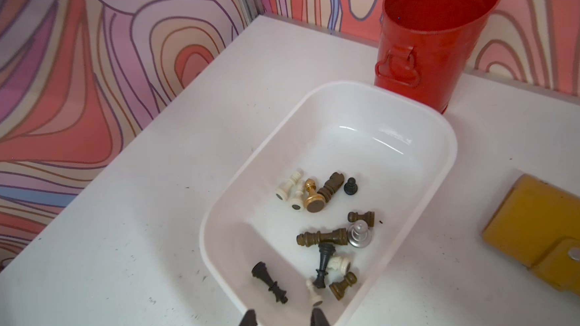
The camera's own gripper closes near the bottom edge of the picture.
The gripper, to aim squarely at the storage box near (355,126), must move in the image up.
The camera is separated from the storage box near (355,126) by 29.9cm.
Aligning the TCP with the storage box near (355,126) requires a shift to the right.
